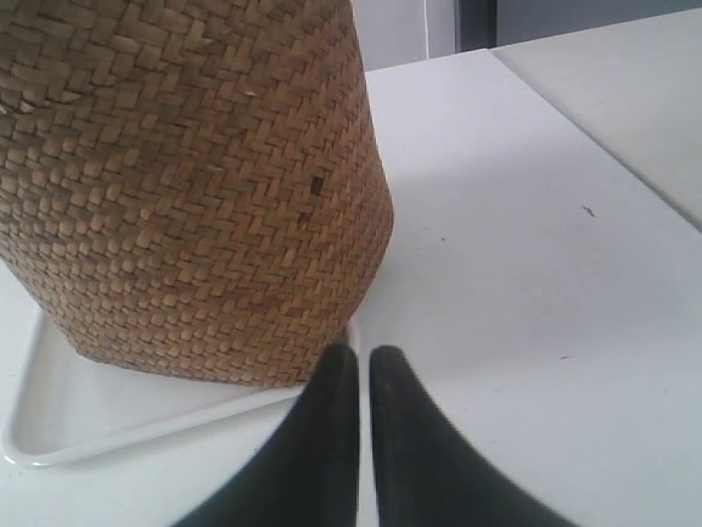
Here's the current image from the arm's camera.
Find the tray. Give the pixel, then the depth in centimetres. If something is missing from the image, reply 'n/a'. <51, 416>, 33.5 centimeters
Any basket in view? Yes
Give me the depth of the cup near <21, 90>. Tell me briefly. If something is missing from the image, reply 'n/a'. n/a
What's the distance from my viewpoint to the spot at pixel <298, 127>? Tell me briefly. It's roughly 25.0 centimeters from the lens.
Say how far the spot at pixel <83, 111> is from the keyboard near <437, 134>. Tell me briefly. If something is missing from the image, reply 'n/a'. n/a
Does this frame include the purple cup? No
